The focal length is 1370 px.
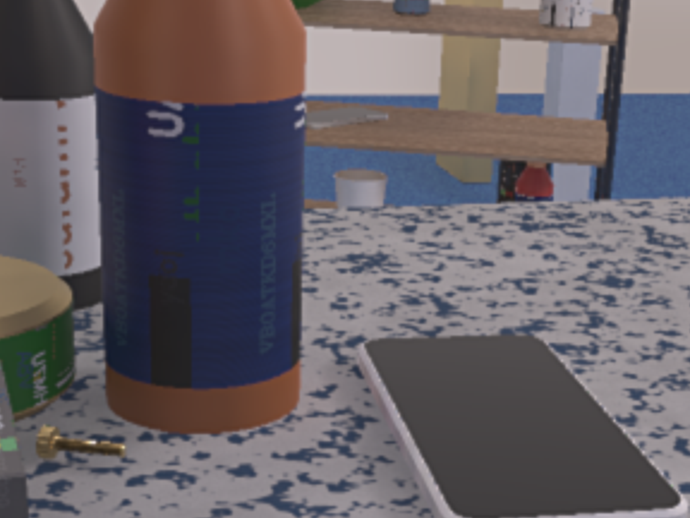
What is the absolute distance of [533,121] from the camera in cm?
214.9

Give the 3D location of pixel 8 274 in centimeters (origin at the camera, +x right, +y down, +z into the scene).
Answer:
(-11.0, 0.5, 45.8)

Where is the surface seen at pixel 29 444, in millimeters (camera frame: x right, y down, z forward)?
(-94, 56, 413)

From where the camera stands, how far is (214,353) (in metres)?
0.417

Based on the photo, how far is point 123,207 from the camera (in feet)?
1.350

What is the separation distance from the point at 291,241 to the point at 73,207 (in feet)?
0.424

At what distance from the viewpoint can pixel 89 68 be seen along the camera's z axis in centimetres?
51.5

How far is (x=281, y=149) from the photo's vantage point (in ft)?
1.349

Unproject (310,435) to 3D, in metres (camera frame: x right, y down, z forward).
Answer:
(-0.011, 0.055, 0.425)

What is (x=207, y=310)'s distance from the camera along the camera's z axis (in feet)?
1.354

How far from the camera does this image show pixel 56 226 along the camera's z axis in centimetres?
51.9

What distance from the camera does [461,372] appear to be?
18.02 inches

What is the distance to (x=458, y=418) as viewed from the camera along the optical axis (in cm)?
42.0

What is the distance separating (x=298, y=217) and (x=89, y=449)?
9.5 centimetres
